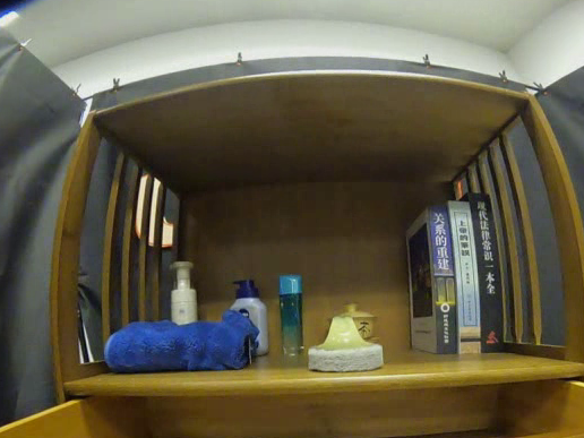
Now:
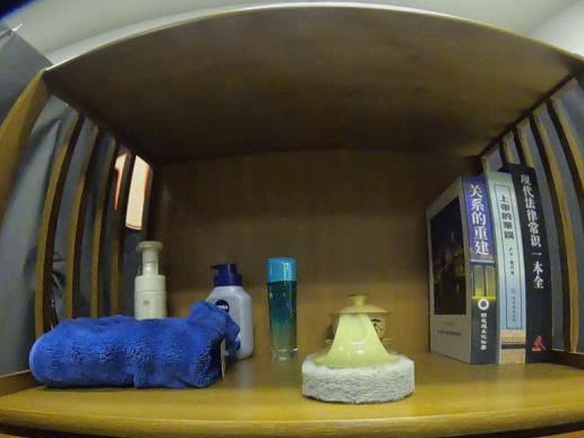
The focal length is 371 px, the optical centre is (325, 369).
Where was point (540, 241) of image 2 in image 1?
[492, 256]
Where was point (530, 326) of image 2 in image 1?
[484, 323]
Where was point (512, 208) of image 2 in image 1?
[468, 231]
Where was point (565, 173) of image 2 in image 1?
[510, 198]
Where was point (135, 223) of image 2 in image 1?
[168, 245]
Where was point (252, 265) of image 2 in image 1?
[267, 281]
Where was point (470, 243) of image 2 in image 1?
[434, 261]
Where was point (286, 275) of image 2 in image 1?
[294, 289]
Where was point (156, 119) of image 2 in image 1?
[183, 158]
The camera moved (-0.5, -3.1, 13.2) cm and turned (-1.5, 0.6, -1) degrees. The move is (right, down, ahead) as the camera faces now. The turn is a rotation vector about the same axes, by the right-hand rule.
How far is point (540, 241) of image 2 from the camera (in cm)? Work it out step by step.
Same point in image 1: (492, 256)
Lens distortion: too large to triangulate
Depth ≈ 36.5 cm
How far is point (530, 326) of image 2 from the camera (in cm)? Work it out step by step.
Same point in image 1: (484, 323)
Lens distortion: too large to triangulate
Depth ≈ 38.1 cm
